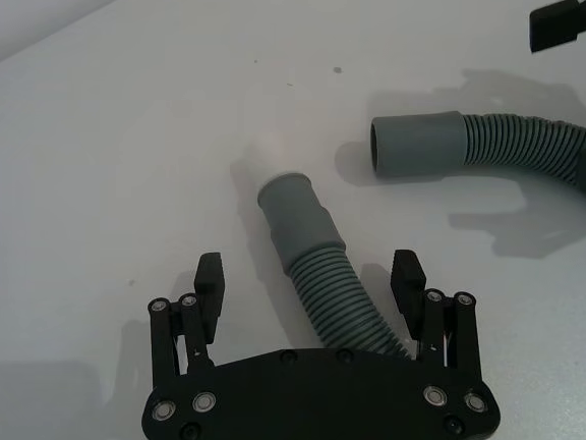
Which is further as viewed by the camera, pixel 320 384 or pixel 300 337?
pixel 300 337

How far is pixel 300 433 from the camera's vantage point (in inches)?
3.40

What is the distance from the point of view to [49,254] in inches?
7.11

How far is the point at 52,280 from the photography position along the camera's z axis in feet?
0.571

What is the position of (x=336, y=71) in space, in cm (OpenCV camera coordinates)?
(2.4, -8.3, 22.3)

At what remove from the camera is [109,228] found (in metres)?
0.186

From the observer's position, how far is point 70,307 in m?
0.168

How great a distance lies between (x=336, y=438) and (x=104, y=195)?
16.0cm

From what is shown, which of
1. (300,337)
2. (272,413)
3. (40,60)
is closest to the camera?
(272,413)

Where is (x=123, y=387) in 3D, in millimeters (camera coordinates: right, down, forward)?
(-65, 64, 154)

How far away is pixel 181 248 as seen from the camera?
0.180 meters

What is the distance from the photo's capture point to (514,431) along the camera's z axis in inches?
5.33

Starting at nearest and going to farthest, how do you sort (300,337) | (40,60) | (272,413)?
(272,413) < (300,337) < (40,60)

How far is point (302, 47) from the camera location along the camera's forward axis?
0.233 m

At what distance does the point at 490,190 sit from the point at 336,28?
0.442 feet

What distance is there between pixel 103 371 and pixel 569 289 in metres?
0.191

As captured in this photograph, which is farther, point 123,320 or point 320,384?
point 123,320

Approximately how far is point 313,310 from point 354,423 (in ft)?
0.197

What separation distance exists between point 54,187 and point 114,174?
0.030m

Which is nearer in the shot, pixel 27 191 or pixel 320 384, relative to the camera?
pixel 320 384

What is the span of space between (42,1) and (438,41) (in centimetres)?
25.5

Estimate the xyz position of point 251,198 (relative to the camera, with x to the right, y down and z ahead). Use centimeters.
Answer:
(-1.9, -1.0, 18.9)

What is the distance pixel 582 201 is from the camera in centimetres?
18.5
